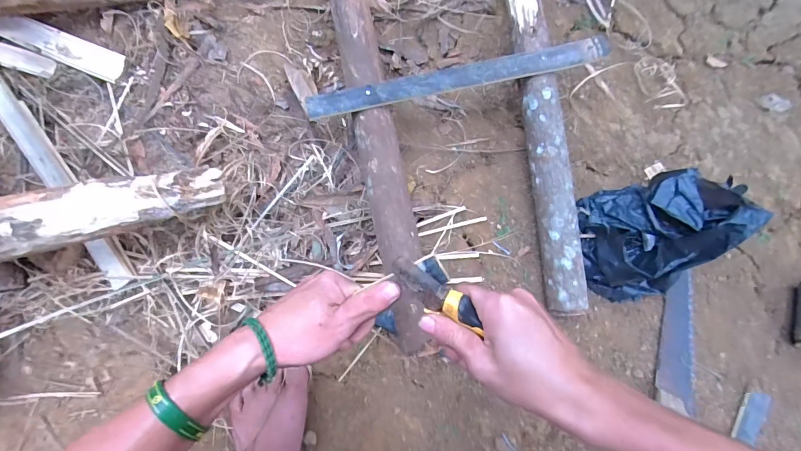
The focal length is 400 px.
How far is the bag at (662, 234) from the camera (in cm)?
50.5
